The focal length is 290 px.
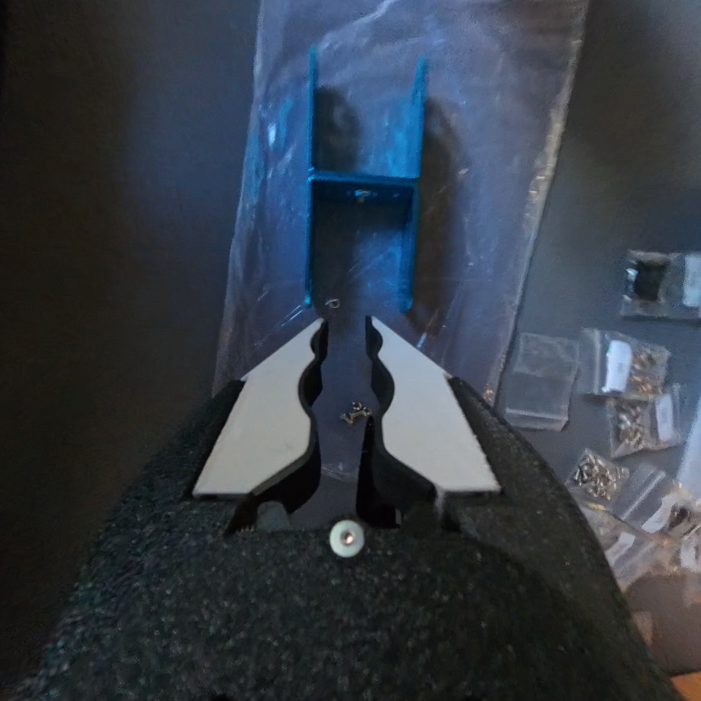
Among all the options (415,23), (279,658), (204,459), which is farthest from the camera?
(415,23)

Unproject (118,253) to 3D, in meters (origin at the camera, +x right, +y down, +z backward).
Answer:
(-0.130, -0.055, -0.166)

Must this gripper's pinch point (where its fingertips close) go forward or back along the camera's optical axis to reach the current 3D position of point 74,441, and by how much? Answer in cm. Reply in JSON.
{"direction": "forward", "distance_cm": 2.2}

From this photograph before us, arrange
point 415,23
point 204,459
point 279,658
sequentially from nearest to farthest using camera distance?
1. point 279,658
2. point 204,459
3. point 415,23

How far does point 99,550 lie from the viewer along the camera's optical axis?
5.4cm

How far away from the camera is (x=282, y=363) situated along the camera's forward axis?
4.00 inches

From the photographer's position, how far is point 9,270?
0.163 meters

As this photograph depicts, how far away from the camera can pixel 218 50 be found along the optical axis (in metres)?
0.159

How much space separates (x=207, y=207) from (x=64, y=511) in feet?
0.661

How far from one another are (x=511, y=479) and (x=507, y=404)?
140 millimetres

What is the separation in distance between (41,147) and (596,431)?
1.208ft

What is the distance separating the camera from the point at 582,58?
17.0 cm

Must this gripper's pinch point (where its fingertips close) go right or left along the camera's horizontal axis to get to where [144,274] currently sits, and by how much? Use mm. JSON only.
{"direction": "left", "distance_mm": 117}

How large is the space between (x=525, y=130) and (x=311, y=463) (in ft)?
0.714

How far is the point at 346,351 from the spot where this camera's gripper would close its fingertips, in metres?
0.032

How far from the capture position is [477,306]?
18.2cm

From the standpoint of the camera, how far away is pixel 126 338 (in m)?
0.170

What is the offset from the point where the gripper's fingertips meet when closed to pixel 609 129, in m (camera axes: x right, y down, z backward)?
(0.155, -0.117, -0.023)

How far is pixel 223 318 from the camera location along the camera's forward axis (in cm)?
17.3

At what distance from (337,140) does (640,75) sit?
0.183m

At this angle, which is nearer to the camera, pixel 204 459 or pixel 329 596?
pixel 329 596

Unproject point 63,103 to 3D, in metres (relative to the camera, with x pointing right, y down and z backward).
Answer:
(-0.153, -0.132, -0.156)

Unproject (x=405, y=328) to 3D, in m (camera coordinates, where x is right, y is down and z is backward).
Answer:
(0.034, -0.013, -0.180)

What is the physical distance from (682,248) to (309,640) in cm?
27.9

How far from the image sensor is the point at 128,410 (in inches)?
6.87

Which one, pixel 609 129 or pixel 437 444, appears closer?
pixel 437 444
